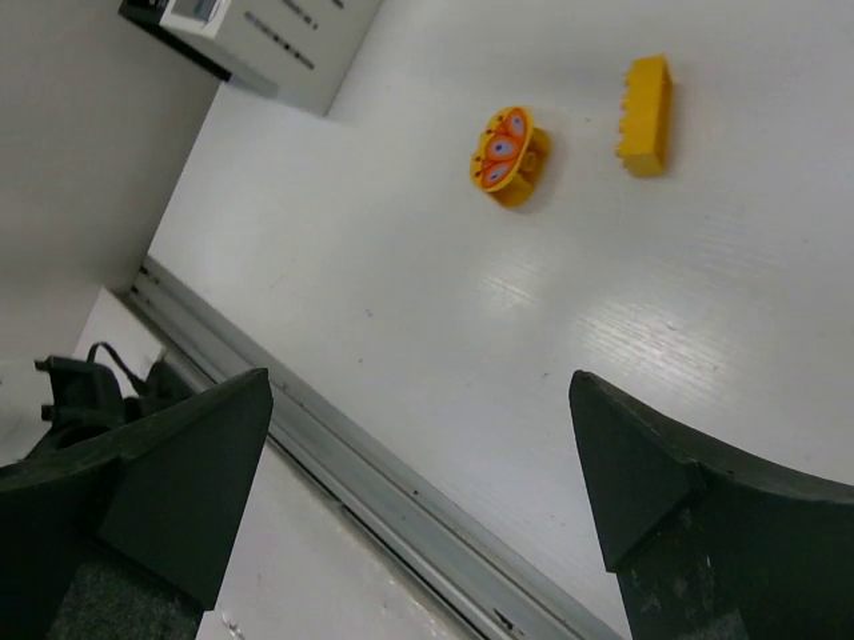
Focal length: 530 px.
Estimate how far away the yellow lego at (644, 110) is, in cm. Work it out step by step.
Real size ≈ 6.9 cm
Edges: (639, 176), (649, 58)
Apparent size = √((649 − 639)² + (176 − 58)²) = 118 px
Distance from the camera = focal length × real size ÷ apparent size = 530 × 6.9 ÷ 118 = 31.0 cm
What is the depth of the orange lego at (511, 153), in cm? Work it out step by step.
Real size ≈ 5.9 cm
Edges: (491, 194), (531, 116)
Apparent size = √((531 − 491)² + (194 − 116)²) = 88 px
Distance from the camera = focal length × real size ÷ apparent size = 530 × 5.9 ÷ 88 = 35.5 cm
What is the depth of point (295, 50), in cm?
46.9
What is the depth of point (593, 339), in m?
0.330
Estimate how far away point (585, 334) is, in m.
0.333
